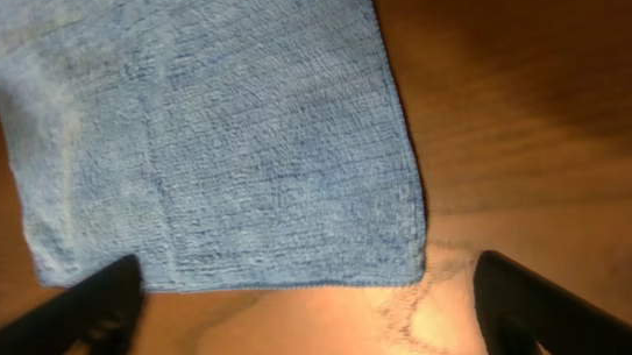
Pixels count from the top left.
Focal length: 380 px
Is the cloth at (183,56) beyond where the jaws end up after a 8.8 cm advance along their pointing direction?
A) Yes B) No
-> A)
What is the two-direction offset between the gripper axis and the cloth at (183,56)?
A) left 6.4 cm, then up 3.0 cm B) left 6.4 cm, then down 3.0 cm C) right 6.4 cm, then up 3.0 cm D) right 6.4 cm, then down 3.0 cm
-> A)
